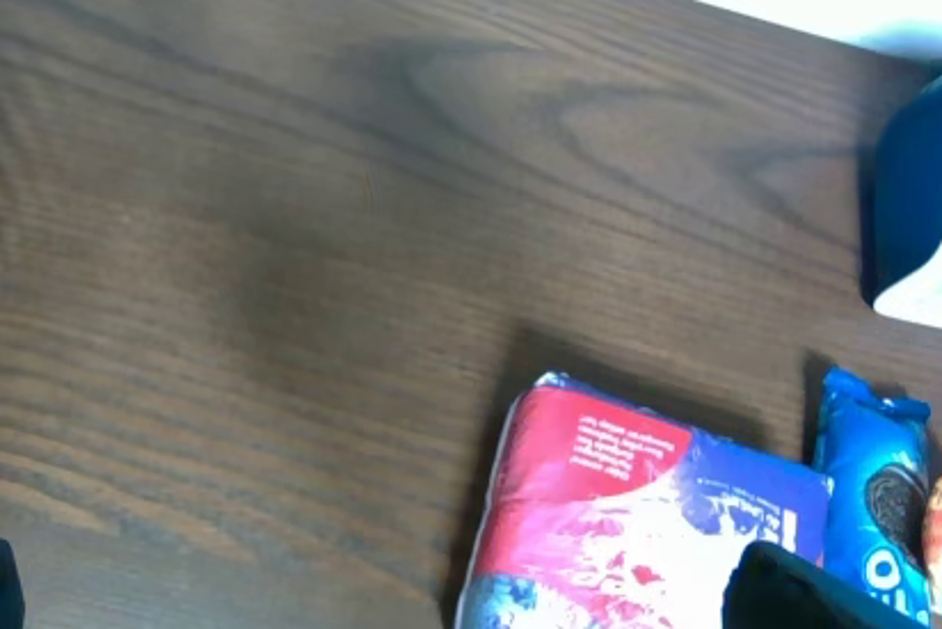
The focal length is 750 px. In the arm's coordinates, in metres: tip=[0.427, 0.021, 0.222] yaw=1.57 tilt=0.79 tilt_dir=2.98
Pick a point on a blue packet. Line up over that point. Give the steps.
Blue packet: pixel (874, 428)
Where the gripper would land: (281, 570)
Error right in the picture ≈ 0.273 m
Error up in the picture ≈ 0.063 m
Picture right, in the arm's axes = (cos(yaw), sin(yaw)) = (cos(1.57), sin(1.57)) = (0.001, 1.000)
Picture up, in the arm's axes = (-sin(yaw), cos(yaw)) = (-1.000, 0.001)
Move = error right × picture right + error up × picture up = 0.273 × (0.001, 1.000) + 0.063 × (-1.000, 0.001) = (-0.063, 0.273) m
New position = tip + move = (0.427, 0.021) + (-0.063, 0.273) = (0.364, 0.294) m
Length of the move = √((-0.063)² + 0.273²) = 0.280 m
Lined up to begin with (within 0.02 m)? 0.280 ≥ 0.02, so no
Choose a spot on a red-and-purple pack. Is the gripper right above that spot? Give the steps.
Red-and-purple pack: pixel (629, 508)
Where the gripper would land: (281, 570)
Error right in the picture ≈ 0.127 m
Error up in the picture ≈ 0.023 m
Picture right, in the arm's axes = (cos(yaw), sin(yaw)) = (cos(1.57), sin(1.57)) = (0.001, 1.000)
Picture up, in the arm's axes = (-sin(yaw), cos(yaw)) = (-1.000, 0.001)
Move = error right × picture right + error up × picture up = 0.127 × (0.001, 1.000) + 0.023 × (-1.000, 0.001) = (-0.023, 0.127) m
New position = tip + move = (0.427, 0.021) + (-0.023, 0.127) = (0.404, 0.148) m
Length of the move = √((-0.023)² + 0.127²) = 0.129 m
Lined up (within 0.02 m)? 0.129 ≥ 0.02, so no
